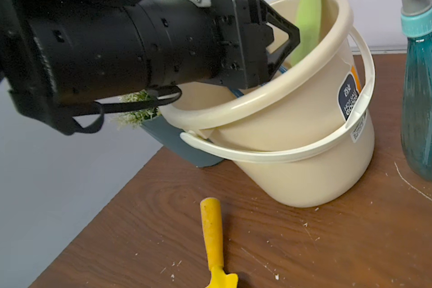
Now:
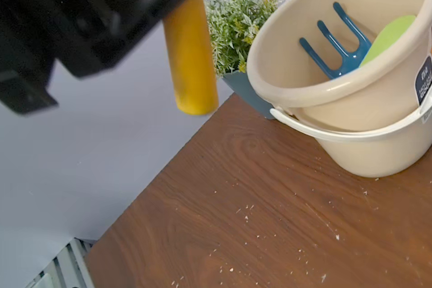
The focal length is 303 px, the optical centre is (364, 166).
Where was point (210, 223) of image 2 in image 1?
out of view
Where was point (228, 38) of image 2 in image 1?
hidden
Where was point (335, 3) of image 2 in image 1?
hidden
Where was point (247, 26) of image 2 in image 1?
hidden
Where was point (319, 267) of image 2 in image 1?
out of view
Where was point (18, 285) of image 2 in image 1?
out of view
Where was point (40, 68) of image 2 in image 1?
moved
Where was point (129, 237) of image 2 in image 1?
out of view
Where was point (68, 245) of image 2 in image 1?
out of view
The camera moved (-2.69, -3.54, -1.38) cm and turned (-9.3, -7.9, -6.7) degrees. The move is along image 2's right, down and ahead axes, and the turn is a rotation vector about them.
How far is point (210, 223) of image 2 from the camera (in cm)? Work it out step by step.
In image 1: out of view, so can't triangulate
Depth ≈ 49.8 cm
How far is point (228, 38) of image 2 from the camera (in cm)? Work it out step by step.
In image 1: hidden, so can't triangulate
Depth ≈ 45.5 cm
